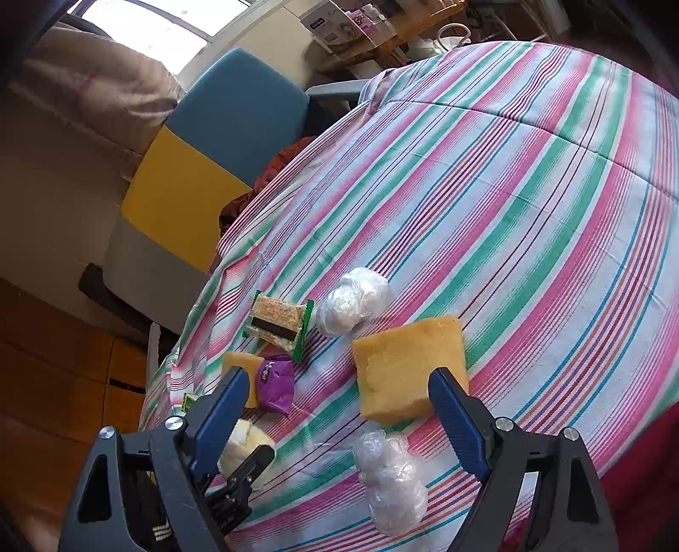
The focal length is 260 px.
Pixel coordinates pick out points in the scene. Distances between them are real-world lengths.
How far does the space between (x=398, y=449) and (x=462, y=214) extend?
184 millimetres

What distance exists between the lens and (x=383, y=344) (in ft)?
0.545

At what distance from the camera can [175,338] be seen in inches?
42.44

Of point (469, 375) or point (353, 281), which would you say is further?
point (353, 281)

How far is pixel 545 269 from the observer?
135mm

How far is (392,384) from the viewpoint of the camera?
14.8cm

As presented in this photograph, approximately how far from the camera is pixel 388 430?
0.558ft

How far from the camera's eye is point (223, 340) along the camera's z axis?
0.368 m

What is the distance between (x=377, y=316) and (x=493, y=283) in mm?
97

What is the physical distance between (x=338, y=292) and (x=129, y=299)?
117.8 centimetres

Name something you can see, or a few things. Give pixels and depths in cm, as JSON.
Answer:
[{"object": "smaller sponge", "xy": [410, 370], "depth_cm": 14.5}]

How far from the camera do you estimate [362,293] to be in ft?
0.661

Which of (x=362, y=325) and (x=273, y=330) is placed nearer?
(x=362, y=325)

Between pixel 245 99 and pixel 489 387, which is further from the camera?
pixel 245 99

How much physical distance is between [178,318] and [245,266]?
851mm

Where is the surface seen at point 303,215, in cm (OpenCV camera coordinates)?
(-4.8, -11.4, 35.0)

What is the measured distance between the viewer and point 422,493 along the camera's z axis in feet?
0.378

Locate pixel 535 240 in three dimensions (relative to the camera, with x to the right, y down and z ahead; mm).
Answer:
(141, -41, 145)
